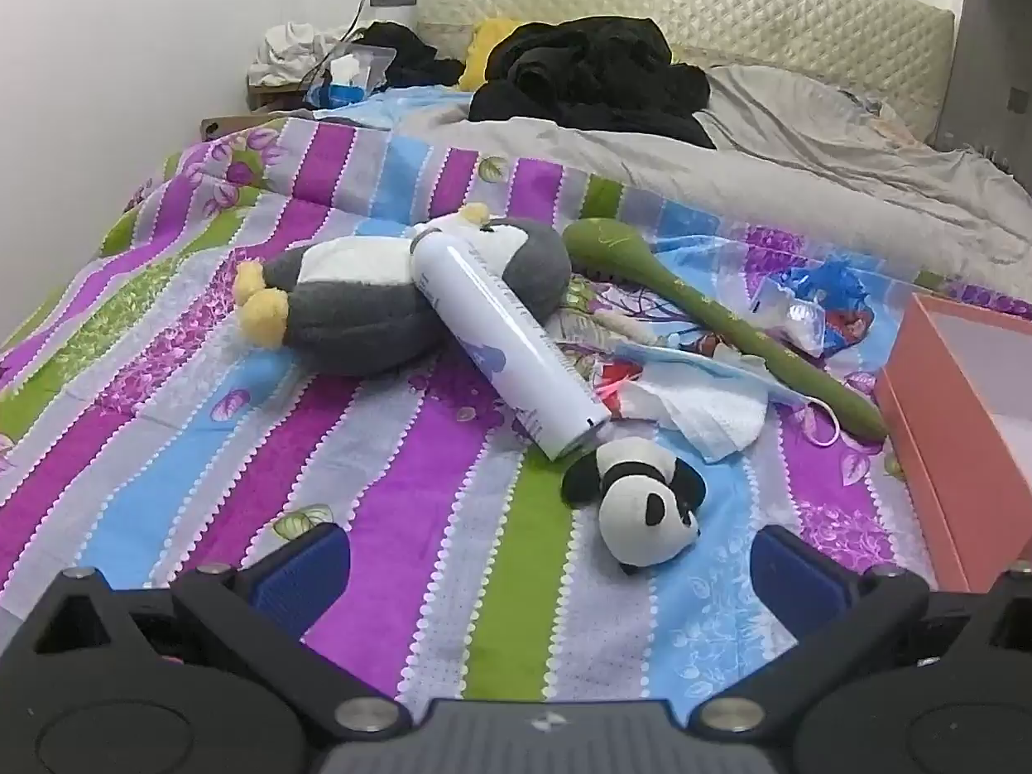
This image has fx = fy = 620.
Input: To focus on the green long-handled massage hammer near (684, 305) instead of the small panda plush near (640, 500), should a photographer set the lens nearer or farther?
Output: farther
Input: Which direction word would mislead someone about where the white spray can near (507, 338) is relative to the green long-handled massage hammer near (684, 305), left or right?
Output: right
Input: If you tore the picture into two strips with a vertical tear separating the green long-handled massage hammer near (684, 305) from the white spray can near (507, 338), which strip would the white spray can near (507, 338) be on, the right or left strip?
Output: left
